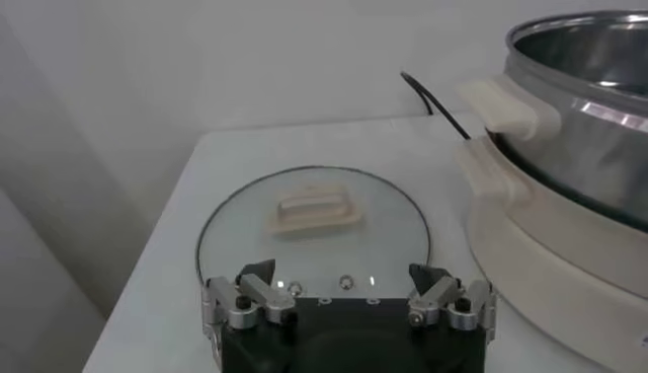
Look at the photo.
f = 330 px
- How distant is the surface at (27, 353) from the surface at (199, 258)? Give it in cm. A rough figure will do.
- 41 cm
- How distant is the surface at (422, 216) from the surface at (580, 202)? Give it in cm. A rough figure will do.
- 21 cm
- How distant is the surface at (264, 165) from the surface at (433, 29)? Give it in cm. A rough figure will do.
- 37 cm
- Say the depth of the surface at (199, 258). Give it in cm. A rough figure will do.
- 39 cm
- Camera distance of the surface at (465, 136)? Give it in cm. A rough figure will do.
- 48 cm
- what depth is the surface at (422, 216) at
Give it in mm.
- 423 mm
